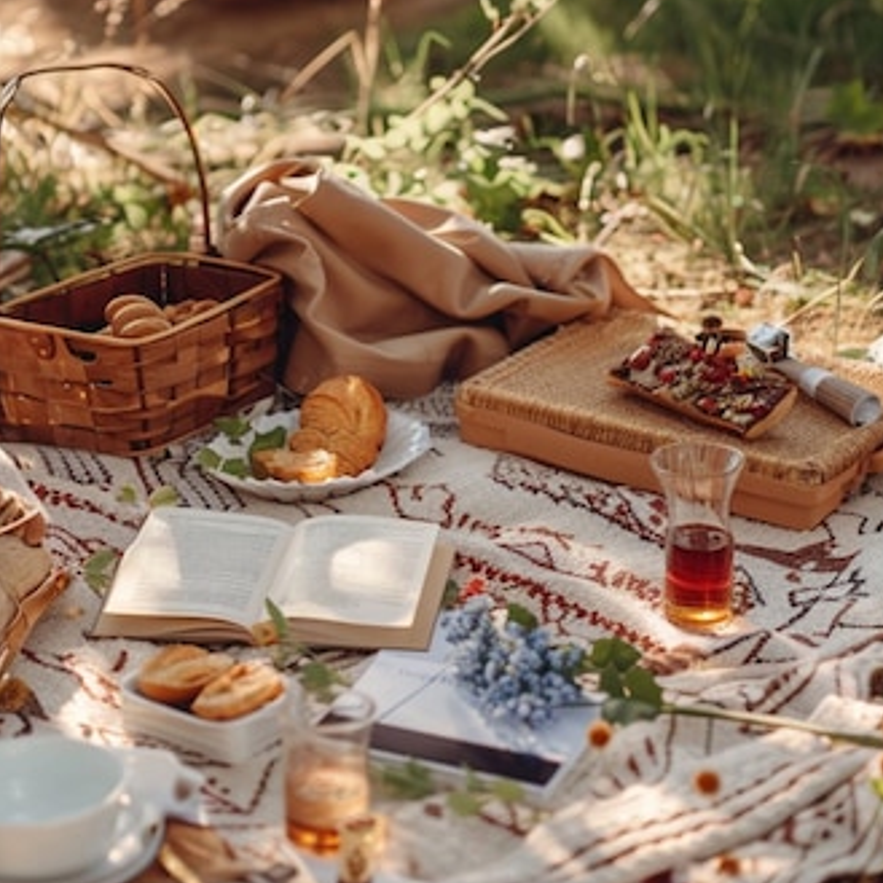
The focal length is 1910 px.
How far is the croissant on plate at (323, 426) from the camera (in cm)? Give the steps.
Endpoints: (253, 451), (381, 450)
True size ~ 25.9 cm
Size in the image = sqrt((381 - 253)**2 + (451 - 450)**2) = 128 px
Depth = focal length * true size / size in the image = 1910 * 25.9 / 128 = 386.5 cm
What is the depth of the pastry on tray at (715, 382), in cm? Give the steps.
Endpoints: (636, 347), (787, 411)
True size ~ 33.2 cm
Size in the image = sqrt((787 - 636)**2 + (411 - 347)**2) = 164 px
Depth = focal length * true size / size in the image = 1910 * 33.2 / 164 = 386.7 cm
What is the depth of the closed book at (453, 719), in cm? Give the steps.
Endpoints: (362, 668), (574, 763)
True size ~ 35.1 cm
Size in the image = sqrt((574 - 362)**2 + (763 - 668)**2) = 232 px
Depth = focal length * true size / size in the image = 1910 * 35.1 / 232 = 289.0 cm
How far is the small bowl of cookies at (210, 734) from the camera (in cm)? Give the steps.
Endpoints: (119, 706), (290, 724)
True size ~ 26.5 cm
Size in the image = sqrt((290 - 119)**2 + (724 - 706)**2) = 172 px
Depth = focal length * true size / size in the image = 1910 * 26.5 / 172 = 294.3 cm
